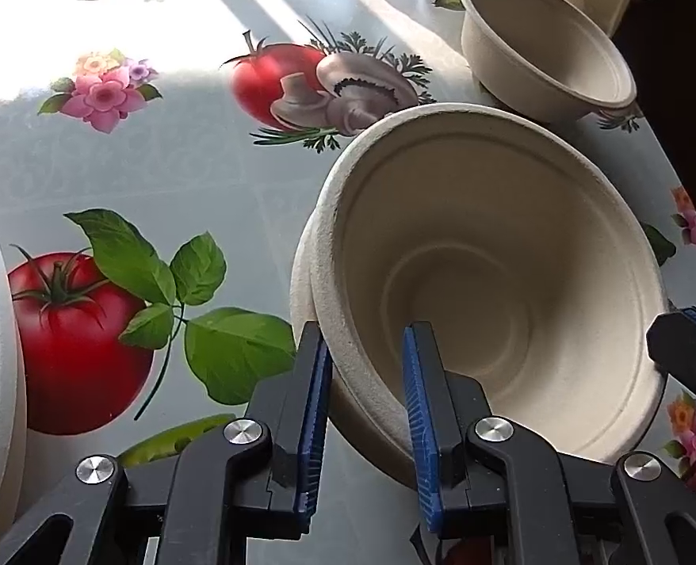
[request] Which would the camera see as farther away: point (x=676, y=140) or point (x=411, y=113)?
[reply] Point (x=676, y=140) is farther.
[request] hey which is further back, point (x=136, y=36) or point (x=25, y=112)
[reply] Point (x=136, y=36), I'd say.
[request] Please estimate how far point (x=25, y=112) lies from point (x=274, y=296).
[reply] approx 15 cm
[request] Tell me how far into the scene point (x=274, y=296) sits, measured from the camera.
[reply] Roughly 18 cm from the viewpoint.
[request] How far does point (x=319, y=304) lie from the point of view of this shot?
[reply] About 12 cm from the camera.
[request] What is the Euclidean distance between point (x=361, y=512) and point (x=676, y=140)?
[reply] It's about 98 cm.
